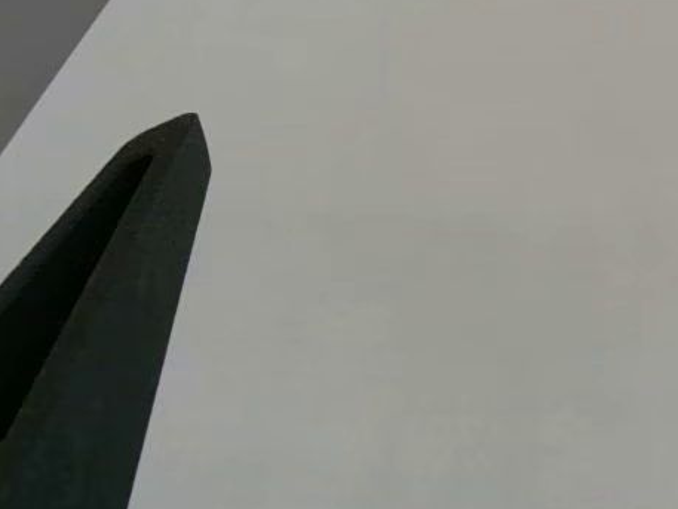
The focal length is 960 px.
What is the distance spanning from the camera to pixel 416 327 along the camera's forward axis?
0.378 meters

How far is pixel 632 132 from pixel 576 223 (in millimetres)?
75

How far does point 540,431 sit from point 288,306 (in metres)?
0.112

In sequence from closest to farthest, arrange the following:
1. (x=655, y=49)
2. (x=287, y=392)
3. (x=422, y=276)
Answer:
(x=287, y=392) < (x=422, y=276) < (x=655, y=49)

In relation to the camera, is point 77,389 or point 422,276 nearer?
point 77,389

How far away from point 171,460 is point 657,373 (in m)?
0.177

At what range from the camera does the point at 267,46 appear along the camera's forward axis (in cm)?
52.2

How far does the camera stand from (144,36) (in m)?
0.532

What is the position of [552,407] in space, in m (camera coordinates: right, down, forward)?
(0.079, 0.056, 0.347)

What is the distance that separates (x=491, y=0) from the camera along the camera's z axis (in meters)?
0.550

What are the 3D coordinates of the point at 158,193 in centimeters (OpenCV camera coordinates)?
(-1.8, -0.7, 10.5)

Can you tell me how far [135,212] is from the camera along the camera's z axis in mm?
103

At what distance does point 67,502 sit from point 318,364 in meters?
0.285

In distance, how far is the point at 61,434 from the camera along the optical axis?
0.083 m

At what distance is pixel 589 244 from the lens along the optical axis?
1.328ft

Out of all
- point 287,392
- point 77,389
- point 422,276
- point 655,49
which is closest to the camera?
point 77,389

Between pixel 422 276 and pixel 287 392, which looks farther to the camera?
pixel 422 276

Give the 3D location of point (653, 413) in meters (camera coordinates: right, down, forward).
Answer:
(0.115, 0.059, 0.342)

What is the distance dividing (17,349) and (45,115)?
41.5 centimetres

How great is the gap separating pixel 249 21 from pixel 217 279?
0.196m

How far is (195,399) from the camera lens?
36.1 cm

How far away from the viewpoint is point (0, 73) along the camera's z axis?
0.881 metres
